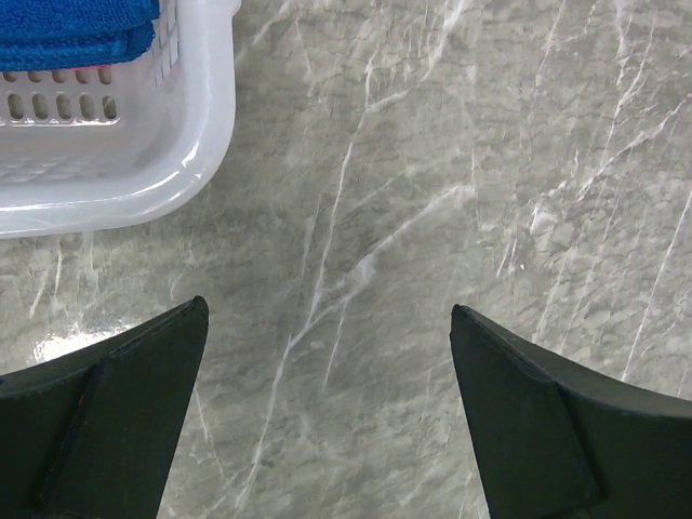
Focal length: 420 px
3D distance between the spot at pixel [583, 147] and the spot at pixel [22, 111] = 342 millimetres.
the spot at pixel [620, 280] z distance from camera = 336 millimetres.
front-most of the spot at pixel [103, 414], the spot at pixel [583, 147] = The spot at pixel [103, 414].
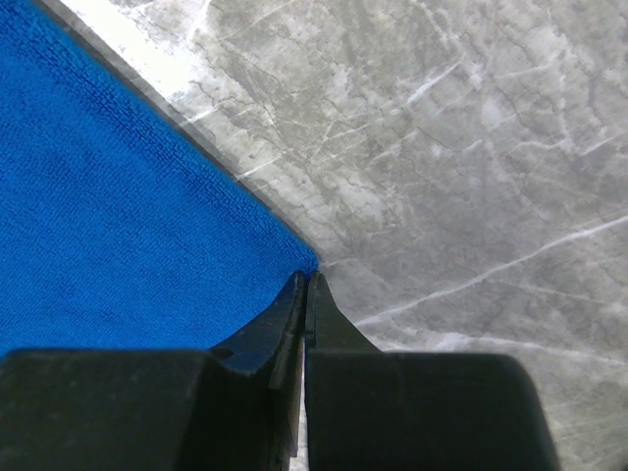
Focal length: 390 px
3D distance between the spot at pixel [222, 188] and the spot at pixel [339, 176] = 40 millimetres.
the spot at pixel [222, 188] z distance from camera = 132 millimetres.
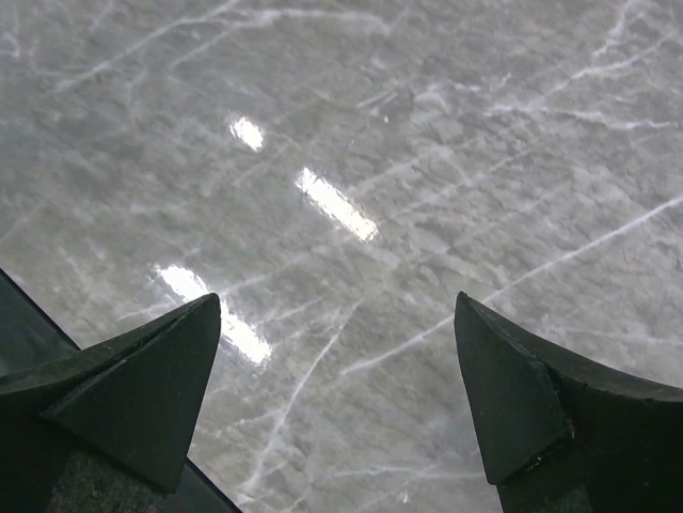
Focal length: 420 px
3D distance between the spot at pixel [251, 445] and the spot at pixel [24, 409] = 225 millimetres.
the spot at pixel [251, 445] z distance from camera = 263 millimetres.
